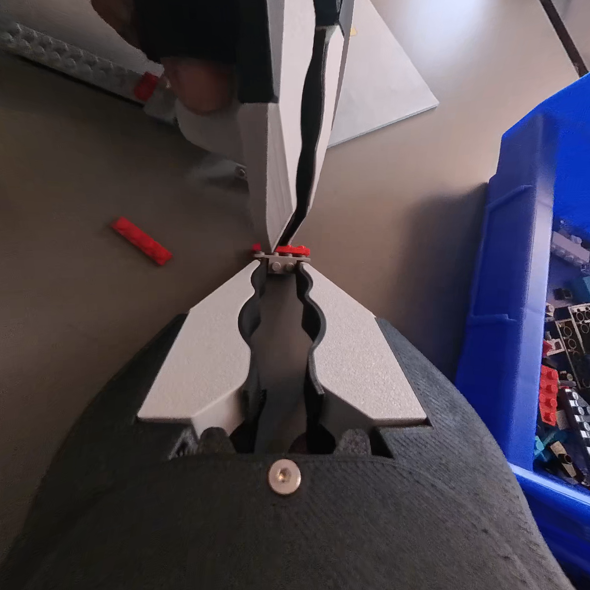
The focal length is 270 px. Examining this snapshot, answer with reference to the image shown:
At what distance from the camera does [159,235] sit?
0.14 meters

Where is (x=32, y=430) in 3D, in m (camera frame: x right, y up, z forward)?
(-0.112, -0.058, 0.114)

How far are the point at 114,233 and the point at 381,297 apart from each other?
15.4 centimetres

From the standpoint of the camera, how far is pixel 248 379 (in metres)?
0.07

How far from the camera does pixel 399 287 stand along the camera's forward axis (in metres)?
0.17

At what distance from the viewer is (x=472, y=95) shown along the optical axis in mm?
230

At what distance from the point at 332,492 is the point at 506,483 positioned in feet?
0.12

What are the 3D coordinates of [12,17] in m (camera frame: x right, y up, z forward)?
(-0.161, 0.158, 0.146)

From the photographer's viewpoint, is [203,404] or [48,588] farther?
[203,404]

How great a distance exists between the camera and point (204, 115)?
0.369ft

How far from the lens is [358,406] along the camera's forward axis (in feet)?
0.23

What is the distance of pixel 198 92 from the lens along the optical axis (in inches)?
3.96

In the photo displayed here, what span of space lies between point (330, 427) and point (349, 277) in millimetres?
106

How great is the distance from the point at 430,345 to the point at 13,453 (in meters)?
0.21

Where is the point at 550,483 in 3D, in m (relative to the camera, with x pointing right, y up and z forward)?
(0.094, -0.070, 0.108)

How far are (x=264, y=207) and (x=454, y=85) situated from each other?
0.23 meters

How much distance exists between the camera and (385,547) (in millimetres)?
44

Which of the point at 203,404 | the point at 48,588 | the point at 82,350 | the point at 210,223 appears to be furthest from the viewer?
the point at 210,223

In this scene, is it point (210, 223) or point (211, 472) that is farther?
point (210, 223)

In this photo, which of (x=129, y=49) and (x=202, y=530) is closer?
(x=202, y=530)

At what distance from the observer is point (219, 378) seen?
0.239 ft

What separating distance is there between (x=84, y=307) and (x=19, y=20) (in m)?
0.17

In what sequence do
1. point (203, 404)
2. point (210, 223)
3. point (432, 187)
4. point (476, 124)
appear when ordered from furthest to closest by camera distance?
point (476, 124), point (432, 187), point (210, 223), point (203, 404)
